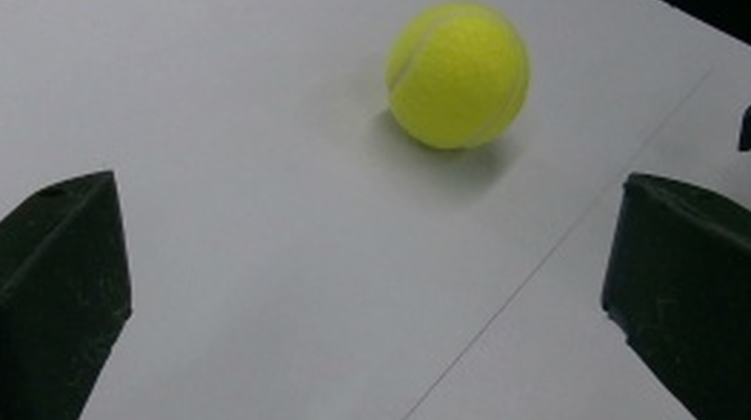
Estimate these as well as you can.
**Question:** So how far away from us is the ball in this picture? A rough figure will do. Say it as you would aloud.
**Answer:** Ten inches

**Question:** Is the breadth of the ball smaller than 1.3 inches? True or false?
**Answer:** False

